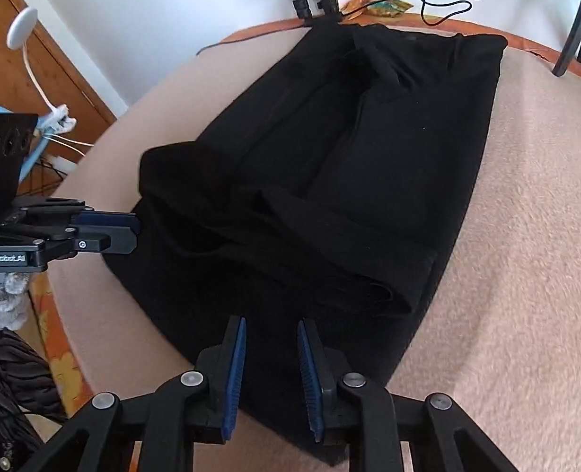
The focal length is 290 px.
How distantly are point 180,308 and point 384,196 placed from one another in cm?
14.1

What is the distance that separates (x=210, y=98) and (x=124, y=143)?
160mm

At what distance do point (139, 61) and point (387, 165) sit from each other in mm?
1291

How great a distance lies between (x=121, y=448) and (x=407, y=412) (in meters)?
0.078

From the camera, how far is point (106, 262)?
8.48 inches

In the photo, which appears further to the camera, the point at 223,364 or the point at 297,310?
the point at 297,310

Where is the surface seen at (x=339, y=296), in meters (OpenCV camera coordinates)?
(0.024, 0.029, 0.138)

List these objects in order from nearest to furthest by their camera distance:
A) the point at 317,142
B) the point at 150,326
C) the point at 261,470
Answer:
the point at 261,470 < the point at 150,326 < the point at 317,142

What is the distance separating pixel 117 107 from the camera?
4.565 feet

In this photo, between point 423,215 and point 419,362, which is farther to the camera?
point 423,215

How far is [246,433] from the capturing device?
123 millimetres

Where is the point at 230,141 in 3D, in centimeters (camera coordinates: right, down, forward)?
(-5.3, -8.5, 24.6)

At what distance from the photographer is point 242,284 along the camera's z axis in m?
0.156

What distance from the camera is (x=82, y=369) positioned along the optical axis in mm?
171

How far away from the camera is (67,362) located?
179 mm

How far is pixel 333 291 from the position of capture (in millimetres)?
139

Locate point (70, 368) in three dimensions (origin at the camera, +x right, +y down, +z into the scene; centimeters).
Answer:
(-18.5, 11.4, 17.4)

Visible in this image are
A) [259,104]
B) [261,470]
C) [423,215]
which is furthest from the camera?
[259,104]

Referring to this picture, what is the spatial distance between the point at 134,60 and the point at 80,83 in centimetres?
49.6

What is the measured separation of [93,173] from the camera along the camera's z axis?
14.37 inches

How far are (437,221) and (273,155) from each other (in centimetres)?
12.8

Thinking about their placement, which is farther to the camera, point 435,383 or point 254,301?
point 254,301

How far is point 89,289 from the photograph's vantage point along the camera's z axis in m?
0.217
